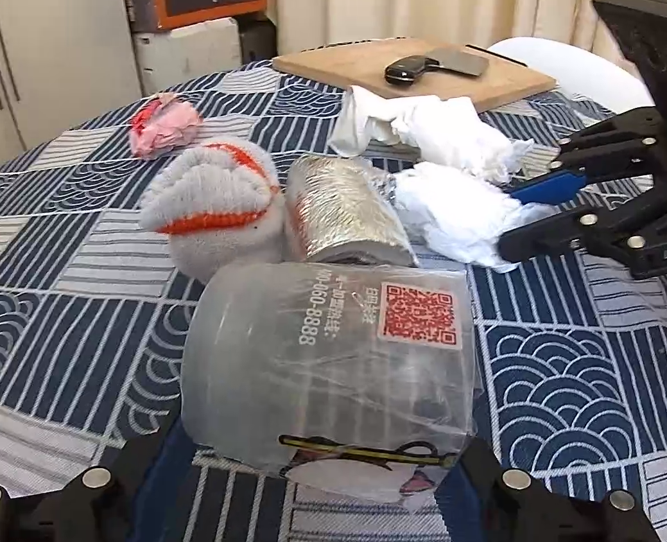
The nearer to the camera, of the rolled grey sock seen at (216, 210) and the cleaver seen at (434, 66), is the rolled grey sock.
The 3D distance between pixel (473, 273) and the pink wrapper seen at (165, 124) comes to 24 cm.
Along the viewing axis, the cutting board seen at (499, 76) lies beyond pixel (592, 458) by 33 cm.
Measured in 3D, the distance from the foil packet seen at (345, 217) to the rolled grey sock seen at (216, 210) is 5 cm.
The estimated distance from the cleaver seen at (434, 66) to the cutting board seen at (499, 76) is 11 cm.
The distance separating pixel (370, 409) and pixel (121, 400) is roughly 11 cm.
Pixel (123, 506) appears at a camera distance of 6 cm.
